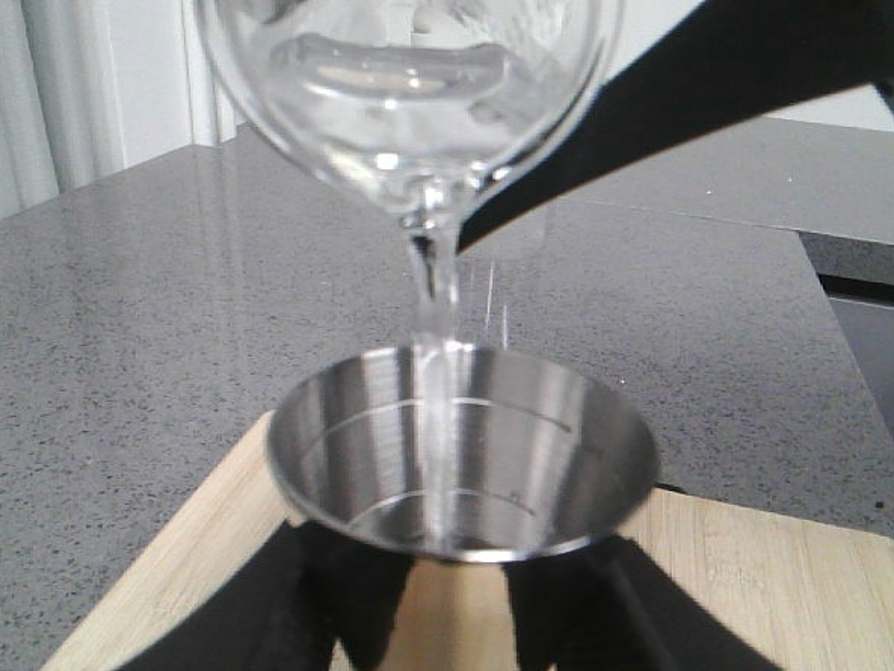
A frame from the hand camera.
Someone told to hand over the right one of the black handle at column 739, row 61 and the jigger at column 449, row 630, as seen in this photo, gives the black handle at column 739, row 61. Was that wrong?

No

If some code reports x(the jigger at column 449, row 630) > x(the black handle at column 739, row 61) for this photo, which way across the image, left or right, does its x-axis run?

Left

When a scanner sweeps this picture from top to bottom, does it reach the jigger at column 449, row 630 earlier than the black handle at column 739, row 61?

No

